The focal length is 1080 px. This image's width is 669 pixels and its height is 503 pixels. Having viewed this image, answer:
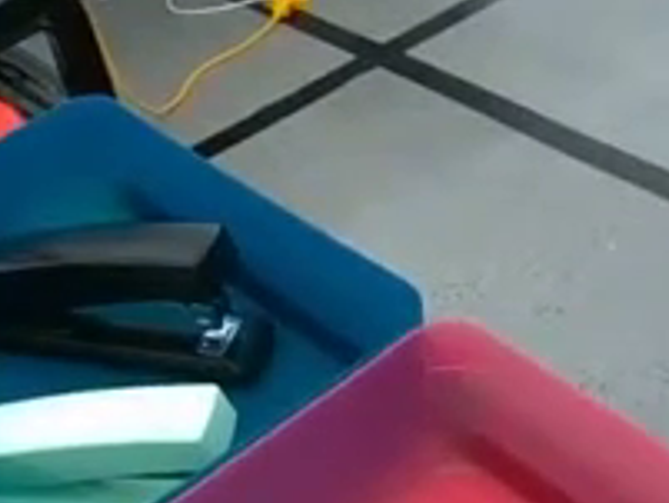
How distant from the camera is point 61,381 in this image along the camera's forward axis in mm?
482

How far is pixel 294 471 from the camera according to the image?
0.361m

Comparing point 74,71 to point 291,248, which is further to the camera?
point 74,71

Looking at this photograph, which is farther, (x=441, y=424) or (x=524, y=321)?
(x=524, y=321)

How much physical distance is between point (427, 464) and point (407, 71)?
202.1 cm

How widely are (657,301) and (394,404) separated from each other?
1.383 meters

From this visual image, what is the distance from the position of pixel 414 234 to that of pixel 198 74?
0.831 m

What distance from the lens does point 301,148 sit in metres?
2.187

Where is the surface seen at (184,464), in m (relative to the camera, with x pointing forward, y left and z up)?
(0.377, 0.053, -0.076)

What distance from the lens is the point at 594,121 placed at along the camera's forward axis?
2.109m

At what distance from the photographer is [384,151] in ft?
6.990

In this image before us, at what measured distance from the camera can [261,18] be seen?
2.682 meters

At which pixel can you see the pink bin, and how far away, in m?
(407, 491), 0.400 m

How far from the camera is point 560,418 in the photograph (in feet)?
1.172

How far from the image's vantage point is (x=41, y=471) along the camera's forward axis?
1.299ft

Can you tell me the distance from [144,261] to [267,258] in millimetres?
55

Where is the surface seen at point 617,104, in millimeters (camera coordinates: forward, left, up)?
(2141, -547, 279)

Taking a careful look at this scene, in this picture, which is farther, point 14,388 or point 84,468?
point 14,388
